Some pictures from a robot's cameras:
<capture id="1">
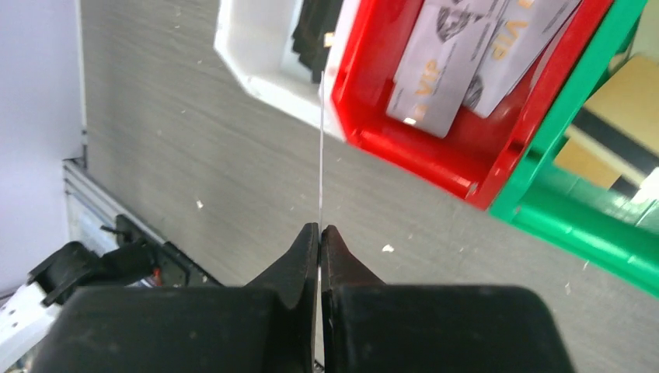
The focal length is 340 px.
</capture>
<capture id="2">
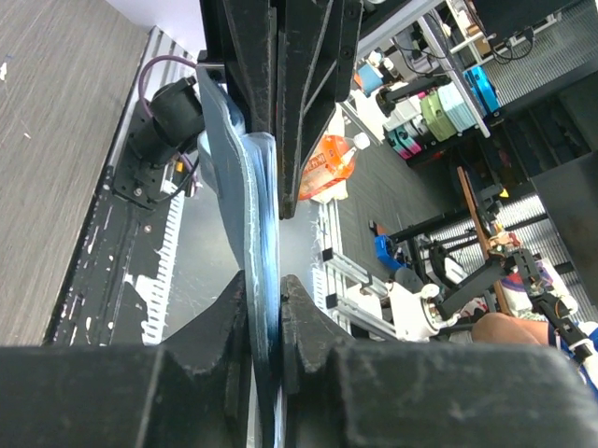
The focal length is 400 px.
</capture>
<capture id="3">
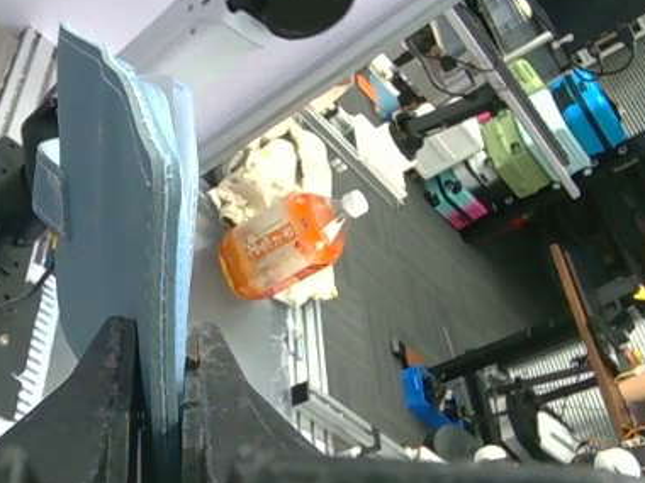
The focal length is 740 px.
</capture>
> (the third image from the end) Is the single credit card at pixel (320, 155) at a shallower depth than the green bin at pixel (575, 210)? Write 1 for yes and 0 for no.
0
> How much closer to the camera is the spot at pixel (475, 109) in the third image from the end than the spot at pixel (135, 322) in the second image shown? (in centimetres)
23.8 cm
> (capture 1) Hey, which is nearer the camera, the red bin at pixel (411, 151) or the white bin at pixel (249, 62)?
The red bin
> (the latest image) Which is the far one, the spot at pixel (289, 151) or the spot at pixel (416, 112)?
The spot at pixel (416, 112)
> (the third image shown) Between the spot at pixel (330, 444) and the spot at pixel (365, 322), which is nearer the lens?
The spot at pixel (330, 444)
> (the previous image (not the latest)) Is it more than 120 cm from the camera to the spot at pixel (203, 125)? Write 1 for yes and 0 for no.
0
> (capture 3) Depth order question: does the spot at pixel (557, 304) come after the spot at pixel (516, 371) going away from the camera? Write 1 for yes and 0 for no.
1
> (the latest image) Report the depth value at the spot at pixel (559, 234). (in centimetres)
541.7 cm
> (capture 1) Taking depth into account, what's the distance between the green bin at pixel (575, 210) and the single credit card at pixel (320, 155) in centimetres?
21.2 cm
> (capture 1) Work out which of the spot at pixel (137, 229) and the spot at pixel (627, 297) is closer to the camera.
The spot at pixel (627, 297)
